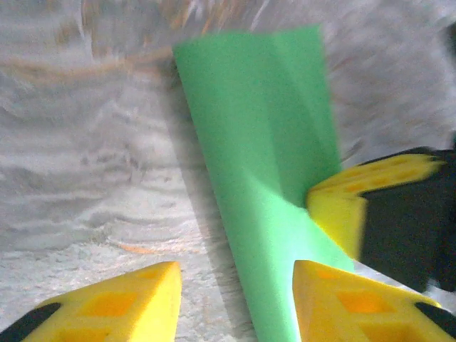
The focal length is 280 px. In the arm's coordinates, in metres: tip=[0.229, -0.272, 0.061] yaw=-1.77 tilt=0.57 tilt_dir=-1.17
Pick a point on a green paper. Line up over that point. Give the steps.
Green paper: pixel (255, 88)
Spot straight below the gripper: (189, 231)
Error right in the image ≈ 0.034 m
Error up in the image ≈ 0.068 m
Image right, in the arm's axes = (cos(yaw), sin(yaw)) = (cos(-1.77), sin(-1.77)) = (-0.198, -0.980)
Image up, in the arm's axes = (-sin(yaw), cos(yaw)) = (0.980, -0.198)
Move = error right × image right + error up × image up = 0.034 × (-0.198, -0.980) + 0.068 × (0.980, -0.198) = (0.060, -0.047) m
Goal = tip + move = (0.229, -0.272) + (0.060, -0.047) = (0.289, -0.319) m
Distance to move = √(0.060² + (-0.047)²) = 0.076 m
Lined up before moving (within 0.02 m)? 0.076 ≥ 0.02, so no
